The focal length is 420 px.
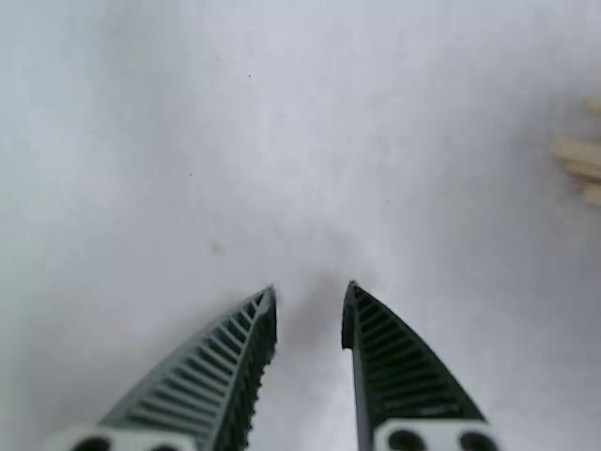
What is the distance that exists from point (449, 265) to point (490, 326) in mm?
23

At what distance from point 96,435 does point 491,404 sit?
11.8 cm

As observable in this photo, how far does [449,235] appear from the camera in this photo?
0.465 ft

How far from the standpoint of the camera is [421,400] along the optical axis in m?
0.085

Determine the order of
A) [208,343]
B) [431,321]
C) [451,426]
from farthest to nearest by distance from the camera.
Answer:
[431,321], [208,343], [451,426]

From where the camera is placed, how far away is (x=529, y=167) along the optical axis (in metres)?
0.137

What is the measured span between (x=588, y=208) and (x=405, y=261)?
5.8 cm

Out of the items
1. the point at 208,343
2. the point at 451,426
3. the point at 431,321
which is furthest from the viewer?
the point at 431,321

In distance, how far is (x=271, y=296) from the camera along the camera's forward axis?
0.131m

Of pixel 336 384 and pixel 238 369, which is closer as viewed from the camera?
pixel 238 369

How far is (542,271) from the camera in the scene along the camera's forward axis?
0.135 metres

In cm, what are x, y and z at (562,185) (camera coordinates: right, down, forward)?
(8.3, -1.3, 13.5)

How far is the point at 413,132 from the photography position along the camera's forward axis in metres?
0.145

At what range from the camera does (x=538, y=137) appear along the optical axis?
0.137m

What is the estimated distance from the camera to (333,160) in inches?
5.95

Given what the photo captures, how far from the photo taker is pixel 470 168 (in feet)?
0.463

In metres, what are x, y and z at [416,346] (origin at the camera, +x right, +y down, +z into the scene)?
(0.027, 0.027, 0.098)

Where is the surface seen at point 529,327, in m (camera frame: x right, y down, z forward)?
(0.073, 0.032, 0.136)

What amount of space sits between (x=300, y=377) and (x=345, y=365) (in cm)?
1.7

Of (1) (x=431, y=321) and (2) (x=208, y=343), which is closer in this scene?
(2) (x=208, y=343)

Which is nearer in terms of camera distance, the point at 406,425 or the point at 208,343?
the point at 406,425

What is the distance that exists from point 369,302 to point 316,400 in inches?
2.09

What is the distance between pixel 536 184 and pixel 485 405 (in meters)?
0.073
